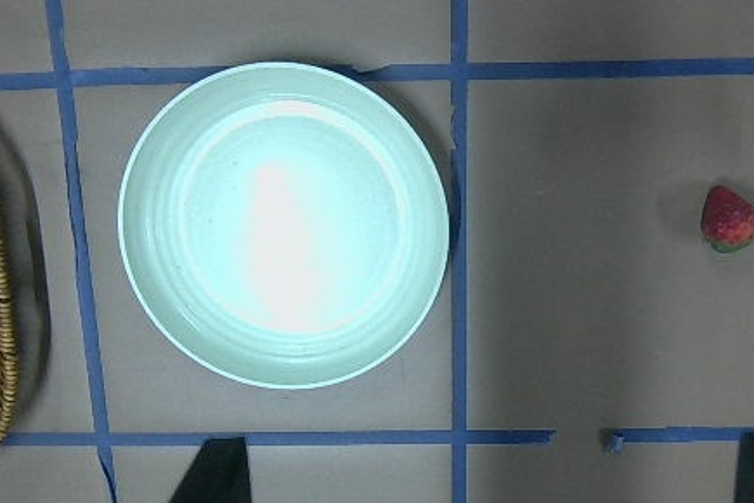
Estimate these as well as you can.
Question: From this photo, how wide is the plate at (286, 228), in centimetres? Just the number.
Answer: 19.5

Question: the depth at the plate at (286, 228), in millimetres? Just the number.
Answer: 496

